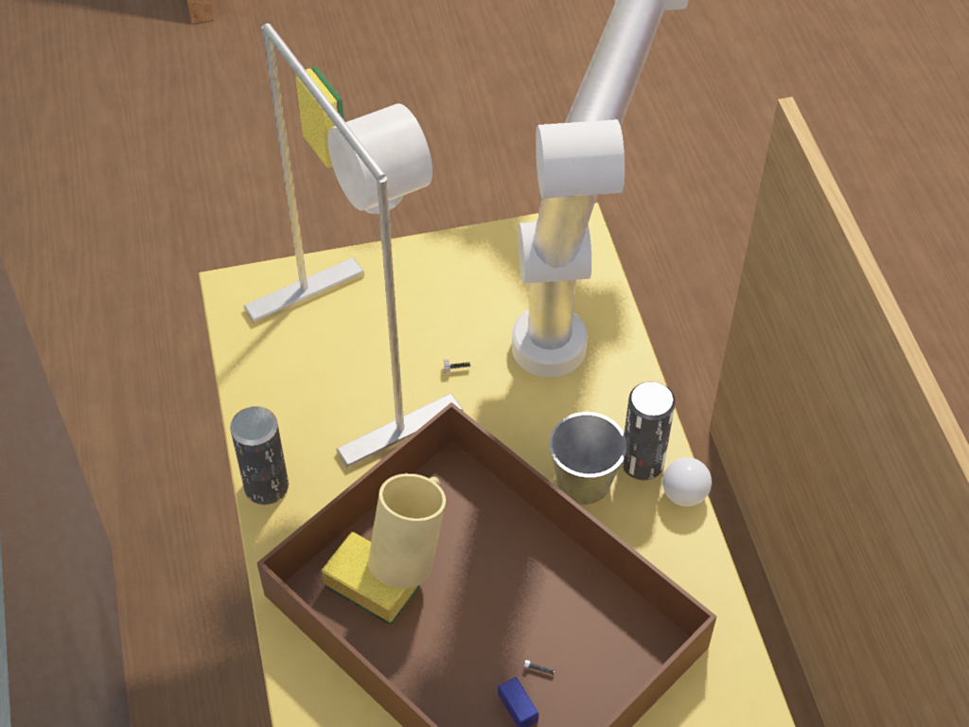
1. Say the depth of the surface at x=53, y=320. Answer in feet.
9.2 ft
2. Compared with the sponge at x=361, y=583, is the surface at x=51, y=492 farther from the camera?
yes
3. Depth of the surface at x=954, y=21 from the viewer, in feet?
10.8 ft
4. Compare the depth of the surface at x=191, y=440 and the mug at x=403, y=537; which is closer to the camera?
the mug at x=403, y=537
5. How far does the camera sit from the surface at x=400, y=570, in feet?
5.5 ft
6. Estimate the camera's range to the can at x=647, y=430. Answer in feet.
5.7 ft
